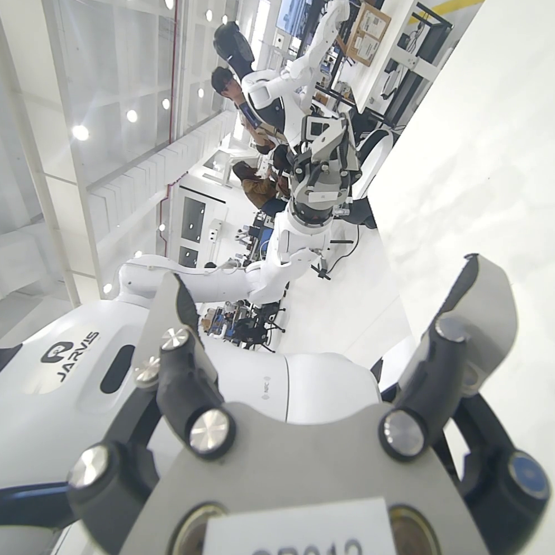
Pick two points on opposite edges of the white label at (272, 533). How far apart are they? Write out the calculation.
Actual size ≈ 3.2 cm
Edges: (205, 533), (391, 533)
Size in pixels = 391 - 205 = 186 px
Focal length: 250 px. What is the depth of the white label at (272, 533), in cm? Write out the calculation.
Depth = focal length * actual size / size in pixels = 250 * 3.2 / 186 = 4.3 cm
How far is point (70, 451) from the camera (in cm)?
28.9
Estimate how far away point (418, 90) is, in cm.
209.8
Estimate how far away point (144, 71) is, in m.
3.927
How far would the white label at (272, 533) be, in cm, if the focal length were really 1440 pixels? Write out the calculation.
Depth = focal length * actual size / size in pixels = 1440 * 3.2 / 186 = 24.8 cm
